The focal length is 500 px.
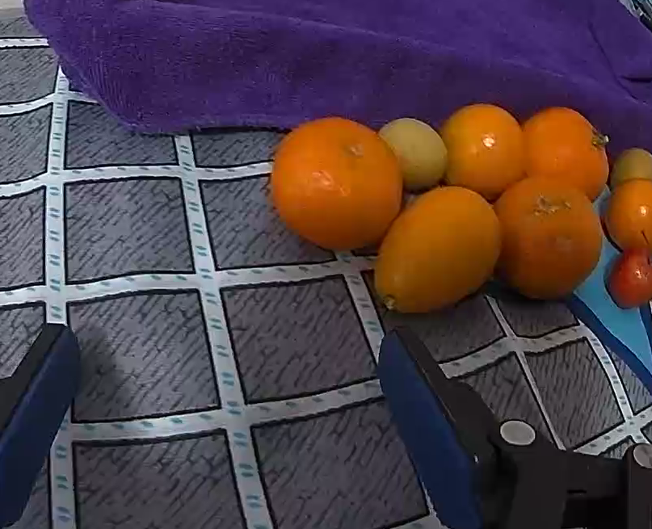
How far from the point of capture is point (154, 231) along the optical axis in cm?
13.6

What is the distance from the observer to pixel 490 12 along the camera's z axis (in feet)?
0.902

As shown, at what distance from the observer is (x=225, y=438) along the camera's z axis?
0.362ft

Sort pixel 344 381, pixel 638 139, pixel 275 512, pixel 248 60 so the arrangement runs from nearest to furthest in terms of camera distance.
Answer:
pixel 275 512
pixel 344 381
pixel 248 60
pixel 638 139

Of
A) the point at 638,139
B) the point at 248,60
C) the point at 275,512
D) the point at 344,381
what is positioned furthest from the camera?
the point at 638,139

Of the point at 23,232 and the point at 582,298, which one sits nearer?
the point at 23,232

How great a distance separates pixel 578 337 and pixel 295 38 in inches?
5.43

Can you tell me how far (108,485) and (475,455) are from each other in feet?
0.252

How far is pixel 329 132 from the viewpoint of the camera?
0.453ft

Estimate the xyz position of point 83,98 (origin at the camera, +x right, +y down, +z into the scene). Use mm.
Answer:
(-86, -59, 155)

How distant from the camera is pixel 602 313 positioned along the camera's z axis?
165 millimetres

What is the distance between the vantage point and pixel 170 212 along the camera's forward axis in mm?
142

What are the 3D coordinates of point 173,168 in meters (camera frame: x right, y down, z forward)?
(-0.048, -0.030, 0.151)

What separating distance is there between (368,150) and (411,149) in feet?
0.079

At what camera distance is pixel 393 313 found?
14.3cm

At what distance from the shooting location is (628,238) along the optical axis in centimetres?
17.5

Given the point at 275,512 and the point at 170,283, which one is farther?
the point at 170,283

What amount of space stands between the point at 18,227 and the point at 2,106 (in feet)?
0.196

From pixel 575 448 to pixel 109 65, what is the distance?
184mm

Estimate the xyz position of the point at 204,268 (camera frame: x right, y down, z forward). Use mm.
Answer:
(-34, 1, 135)

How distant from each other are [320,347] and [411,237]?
1.49 inches

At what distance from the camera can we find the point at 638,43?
0.278m
